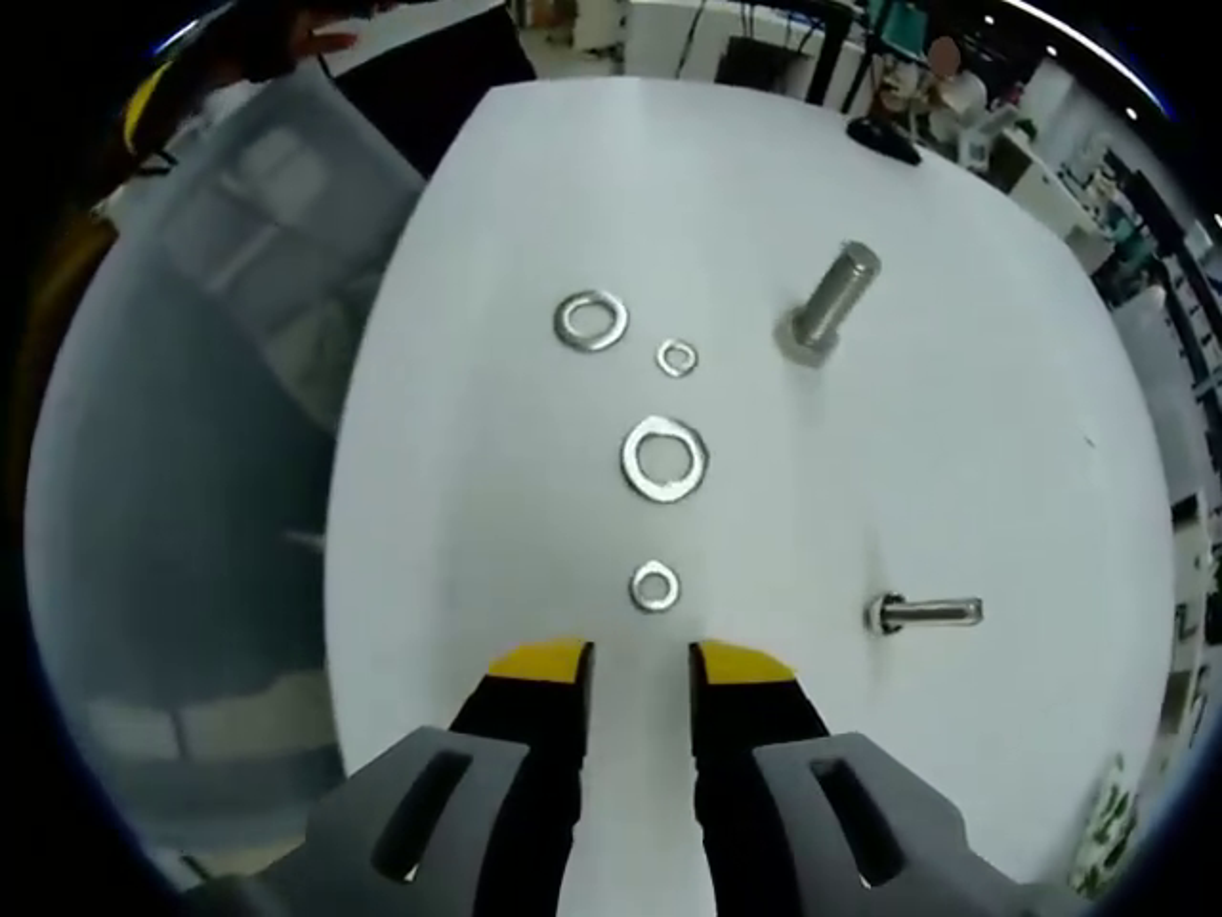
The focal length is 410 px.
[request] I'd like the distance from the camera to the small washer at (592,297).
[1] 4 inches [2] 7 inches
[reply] [2] 7 inches
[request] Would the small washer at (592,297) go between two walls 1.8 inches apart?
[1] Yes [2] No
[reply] [1] Yes
